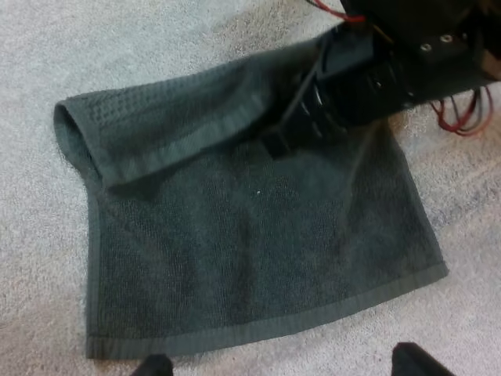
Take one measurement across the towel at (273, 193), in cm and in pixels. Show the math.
Physical size ≈ 25.4 cm
Opposite edges: (89, 237), (406, 162)
Size in the image = √((406 - 89)² + (237 - 162)²) = 326 px
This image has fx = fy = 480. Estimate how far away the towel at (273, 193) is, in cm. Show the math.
Distance = focal length · physical size / size in the image = 480 · 25.4 / 326 = 37.4 cm
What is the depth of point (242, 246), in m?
0.353
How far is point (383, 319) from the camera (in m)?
0.363
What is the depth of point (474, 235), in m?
0.394
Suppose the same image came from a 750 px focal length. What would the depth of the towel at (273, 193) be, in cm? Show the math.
Distance = focal length · physical size / size in the image = 750 · 25.4 / 326 = 58.4 cm
